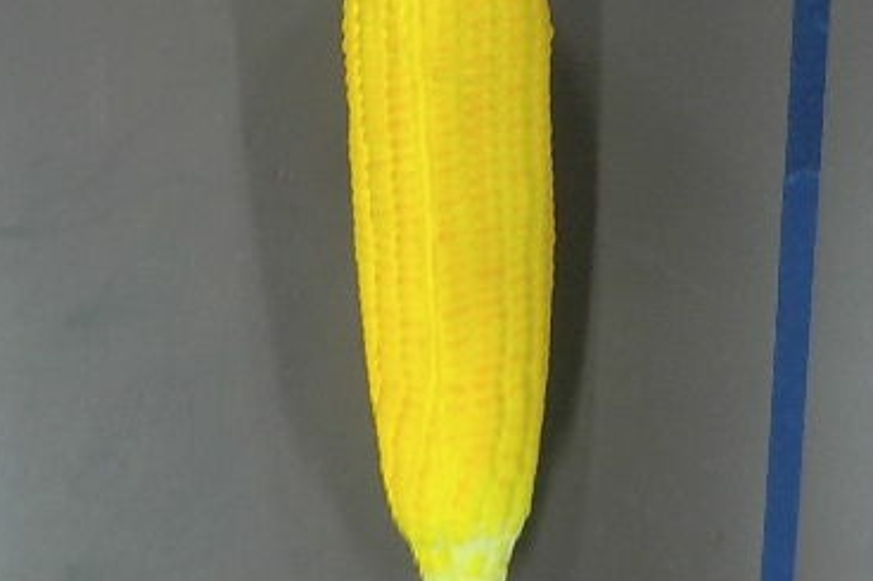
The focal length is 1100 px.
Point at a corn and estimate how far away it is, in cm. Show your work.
Location: (444, 10)
Edges: (359, 270), (551, 268)
Apparent size = √((551 − 359)² + (270 − 268)²) = 192 px
True size ≈ 4.6 cm
Distance = focal length × true size ÷ apparent size = 1100 × 4.6 ÷ 192 = 26.4 cm
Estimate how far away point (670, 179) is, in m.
0.30
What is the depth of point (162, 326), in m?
0.30
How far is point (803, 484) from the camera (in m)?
0.32
